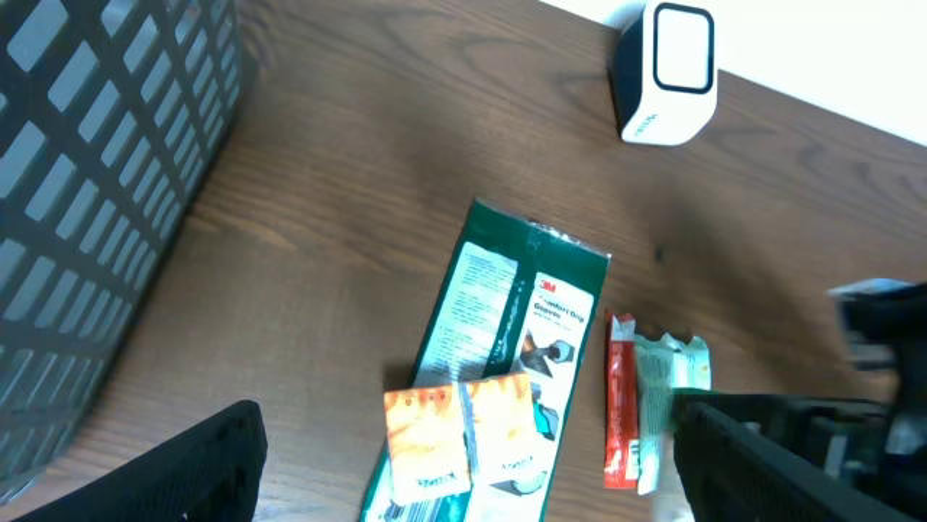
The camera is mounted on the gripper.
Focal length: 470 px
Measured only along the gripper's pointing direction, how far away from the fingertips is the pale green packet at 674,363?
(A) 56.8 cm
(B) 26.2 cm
(B) 26.2 cm
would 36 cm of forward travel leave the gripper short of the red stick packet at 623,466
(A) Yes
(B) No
(B) No
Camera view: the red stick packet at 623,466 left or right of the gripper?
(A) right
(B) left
(A) right
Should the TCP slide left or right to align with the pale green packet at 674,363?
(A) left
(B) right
(B) right
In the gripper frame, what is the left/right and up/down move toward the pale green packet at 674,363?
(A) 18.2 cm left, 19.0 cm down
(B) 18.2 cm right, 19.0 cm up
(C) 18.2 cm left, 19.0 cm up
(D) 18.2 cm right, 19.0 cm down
(D) 18.2 cm right, 19.0 cm down
